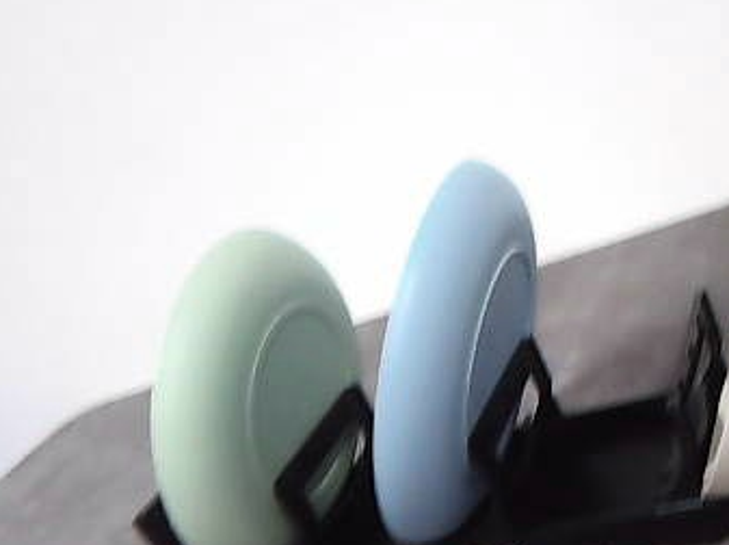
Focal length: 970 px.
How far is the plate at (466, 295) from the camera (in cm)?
45.6
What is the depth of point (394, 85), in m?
0.79
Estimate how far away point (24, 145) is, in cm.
91.5
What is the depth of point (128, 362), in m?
1.03
